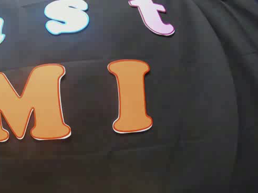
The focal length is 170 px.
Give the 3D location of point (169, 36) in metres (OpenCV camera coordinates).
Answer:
(0.209, -0.310, 0.725)

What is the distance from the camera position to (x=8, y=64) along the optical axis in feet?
1.688

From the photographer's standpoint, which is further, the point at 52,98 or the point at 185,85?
the point at 185,85

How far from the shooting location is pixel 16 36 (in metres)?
0.538

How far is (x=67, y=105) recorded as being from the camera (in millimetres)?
569

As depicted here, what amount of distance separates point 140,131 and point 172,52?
1.338 feet

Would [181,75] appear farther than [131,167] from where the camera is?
Yes

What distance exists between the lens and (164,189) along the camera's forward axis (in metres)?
0.683

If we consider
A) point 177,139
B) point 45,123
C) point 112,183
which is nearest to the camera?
point 45,123

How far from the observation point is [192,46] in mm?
756

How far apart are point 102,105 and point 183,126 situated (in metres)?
0.365

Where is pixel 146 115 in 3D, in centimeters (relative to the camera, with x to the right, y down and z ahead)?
(7.1, 8.0, 65.8)

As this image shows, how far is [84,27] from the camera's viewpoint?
0.621 m

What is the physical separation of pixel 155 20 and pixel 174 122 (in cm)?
50.9

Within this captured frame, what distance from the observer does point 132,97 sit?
64.4 cm

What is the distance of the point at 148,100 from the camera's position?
2.175 feet

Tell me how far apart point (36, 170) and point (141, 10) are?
915 mm

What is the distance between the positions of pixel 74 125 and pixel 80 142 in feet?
0.239

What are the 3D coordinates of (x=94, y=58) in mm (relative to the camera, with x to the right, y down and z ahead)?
(-117, -162, 615)

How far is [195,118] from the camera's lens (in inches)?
28.56

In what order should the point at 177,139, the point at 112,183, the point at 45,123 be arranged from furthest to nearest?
the point at 177,139, the point at 112,183, the point at 45,123

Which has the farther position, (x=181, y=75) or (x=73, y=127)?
(x=181, y=75)

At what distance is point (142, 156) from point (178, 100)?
29.6 centimetres
